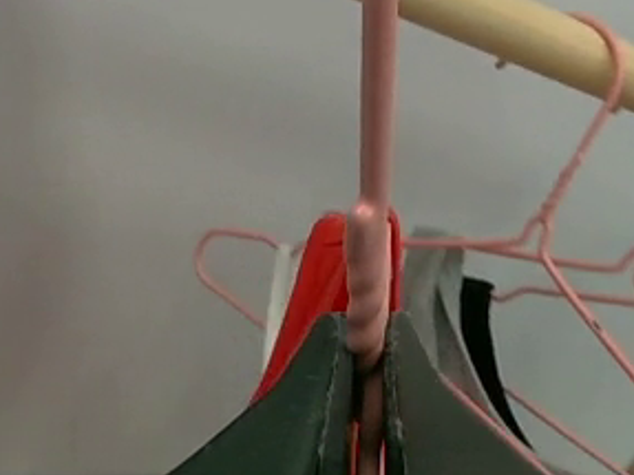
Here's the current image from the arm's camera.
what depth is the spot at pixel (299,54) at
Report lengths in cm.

The spot at pixel (299,54) sits about 62.5 cm away.

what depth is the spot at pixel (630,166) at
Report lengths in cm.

The spot at pixel (630,166) sits about 68.2 cm away.

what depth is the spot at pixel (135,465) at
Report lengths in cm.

The spot at pixel (135,465) sits about 78.1 cm away.

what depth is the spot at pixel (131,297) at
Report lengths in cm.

The spot at pixel (131,297) sits about 70.5 cm away.

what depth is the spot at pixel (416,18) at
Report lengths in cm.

The spot at pixel (416,18) sits about 36.1 cm away.

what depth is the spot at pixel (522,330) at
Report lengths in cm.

The spot at pixel (522,330) sits about 74.5 cm away.

